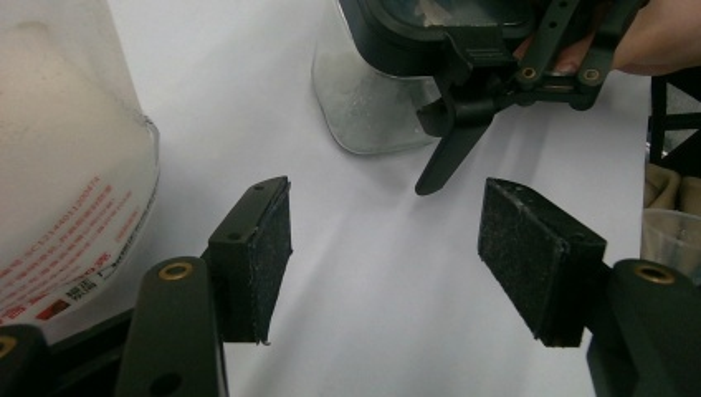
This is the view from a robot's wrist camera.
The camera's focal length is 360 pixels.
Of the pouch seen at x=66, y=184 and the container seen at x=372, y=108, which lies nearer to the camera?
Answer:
the pouch
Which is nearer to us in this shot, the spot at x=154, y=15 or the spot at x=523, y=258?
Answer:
the spot at x=523, y=258
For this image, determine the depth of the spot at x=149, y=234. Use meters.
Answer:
0.162 metres
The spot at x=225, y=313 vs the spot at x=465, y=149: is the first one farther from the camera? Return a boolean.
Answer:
false
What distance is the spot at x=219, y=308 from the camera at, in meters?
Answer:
0.074 metres
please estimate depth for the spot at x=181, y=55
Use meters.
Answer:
0.205 metres
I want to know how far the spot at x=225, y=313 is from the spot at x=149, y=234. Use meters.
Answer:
0.109 metres
